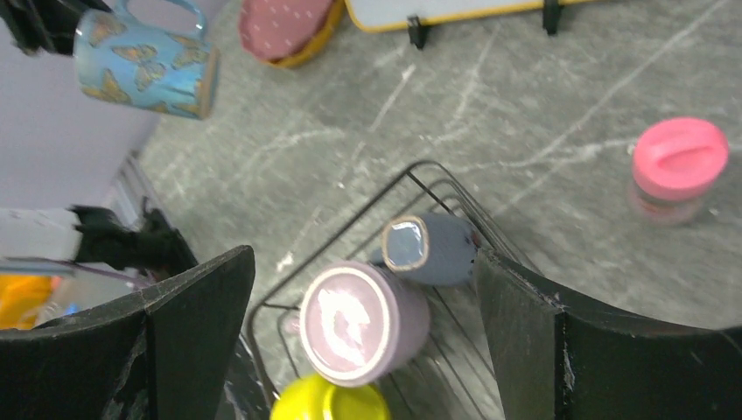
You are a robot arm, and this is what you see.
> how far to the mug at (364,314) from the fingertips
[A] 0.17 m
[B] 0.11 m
A
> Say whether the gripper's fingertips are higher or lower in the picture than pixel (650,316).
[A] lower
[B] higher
B
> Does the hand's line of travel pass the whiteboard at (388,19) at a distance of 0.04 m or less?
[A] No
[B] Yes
A
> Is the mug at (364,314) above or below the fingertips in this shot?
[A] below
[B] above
A
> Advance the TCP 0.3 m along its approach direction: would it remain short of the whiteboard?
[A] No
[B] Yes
B
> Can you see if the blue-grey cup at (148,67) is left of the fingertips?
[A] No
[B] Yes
B
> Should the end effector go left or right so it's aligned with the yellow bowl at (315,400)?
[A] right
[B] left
B
